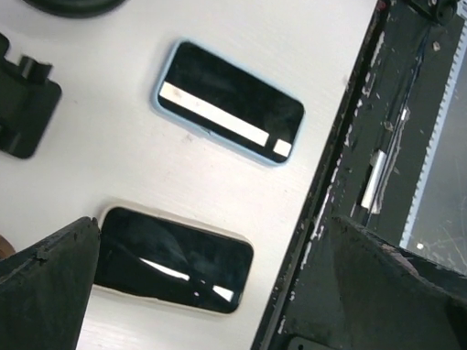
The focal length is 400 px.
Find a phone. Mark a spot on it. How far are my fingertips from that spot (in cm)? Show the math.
Where the fingertips would meet: pixel (212, 224), depth ≈ 14.9 cm
Phone: pixel (210, 92), depth ≈ 37.5 cm
Forward = object depth − fingertip depth = 37.5 − 14.9 = 22.6 cm
Right of the fingertips ≈ -0.5 cm
Down from the fingertips ≈ -9.6 cm
Straight-line distance = √(forward² + right² + down²) = √(22.6² + (-0.5)² + (-9.6)²) = 24.6 cm
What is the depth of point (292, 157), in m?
0.416
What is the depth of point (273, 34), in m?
0.413
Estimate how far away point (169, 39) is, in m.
0.374
